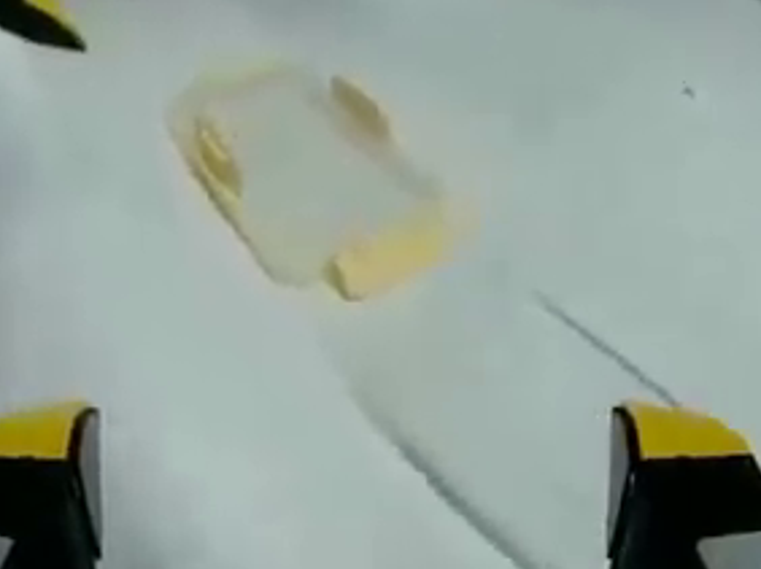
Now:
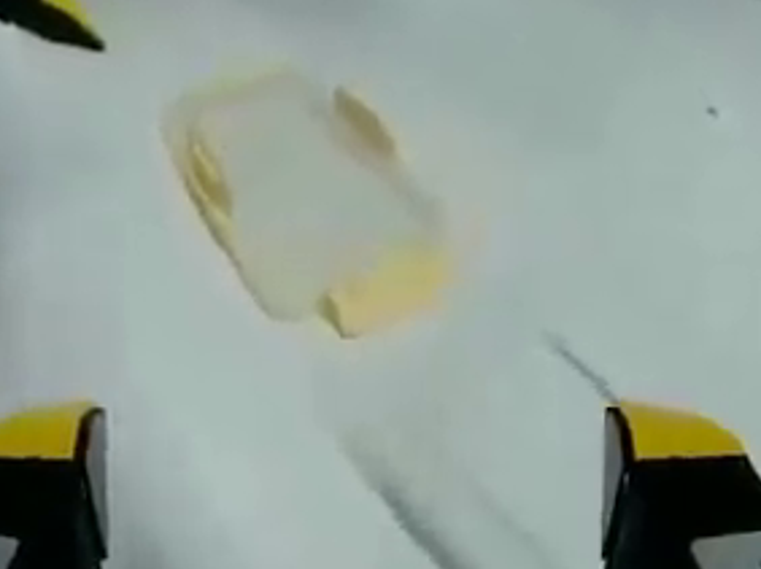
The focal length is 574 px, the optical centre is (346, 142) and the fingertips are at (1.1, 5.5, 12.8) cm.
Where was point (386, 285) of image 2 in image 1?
[388, 253]
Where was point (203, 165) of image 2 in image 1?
[211, 149]
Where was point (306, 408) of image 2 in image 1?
[316, 366]
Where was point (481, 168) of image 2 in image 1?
[473, 149]
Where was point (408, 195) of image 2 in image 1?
[405, 174]
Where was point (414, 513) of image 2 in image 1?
[423, 458]
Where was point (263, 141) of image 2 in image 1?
[266, 127]
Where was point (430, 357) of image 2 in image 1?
[431, 317]
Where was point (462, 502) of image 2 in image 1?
[468, 454]
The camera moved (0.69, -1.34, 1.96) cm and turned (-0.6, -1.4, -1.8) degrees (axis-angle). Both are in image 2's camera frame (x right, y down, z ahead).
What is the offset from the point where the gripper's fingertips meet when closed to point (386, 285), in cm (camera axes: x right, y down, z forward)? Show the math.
In image 1: (388, 253)
Lens distortion: small
Corrected for the turn = (388, 253) rotated by (0.6, 1.4, 1.8) degrees = (399, 248)
Parallax in y = 248 - 285 = -37 px
Pixels from centre = 248 - 142 = 106 px
Depth = (focal length * move down - pixels from centre * move ahead) / parallax = (574 * (-1.34) - 106 * 1.96) / (-37) = (-769.16 - 207.76) / (-37) = -976.92 / (-37) = 26.4 cm
Right of the camera = (x - centre x) * depth / focal length = (386 - 346) * 26.4 / 574 = 1.8 cm
Down from the camera = (y - centre y) * depth / focal length = (285 - 142) * 26.4 / 574 = 6.6 cm
Offset = (right, down, depth) - fingertips = (1.8, 6.6, 26.4) - (1.1, 5.5, 12.8) = (0.7, 1.1, 13.6) cm
Between the fingers? no
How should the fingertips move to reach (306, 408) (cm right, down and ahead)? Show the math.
In image 1: (316, 366)
Lens distortion: too large to triangulate
Estimated depth: about 21.1 cm
Right of the camera: about -1.6 cm
Down from the camera: about 10.6 cm
Offset = (right, down, depth) - fingertips = (-1.6, 10.6, 21.1) - (1.1, 5.5, 12.8) = (-2.7, 5.1, 8.3) cm
Between the fingers? no
